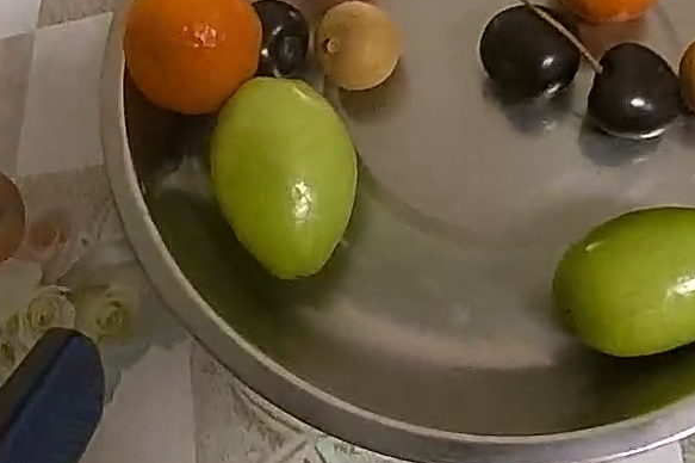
Q1. Smaller in real life: the dark round fruit seen at (x=526, y=56) or the green mango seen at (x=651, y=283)?
A1. dark round fruit

Q2. Locate the steel bowl seen at (x=426, y=347) first; is the green mango on its left or right side in the image?
A2. right

Q3. If someone slid the green mango over to the dark round fruit seen at (x=526, y=56), would it travel up or down in the frame?
A3. up

Q4. To reach the dark round fruit seen at (x=526, y=56), does the green mango need to go left or right, judging by the image?
A4. left

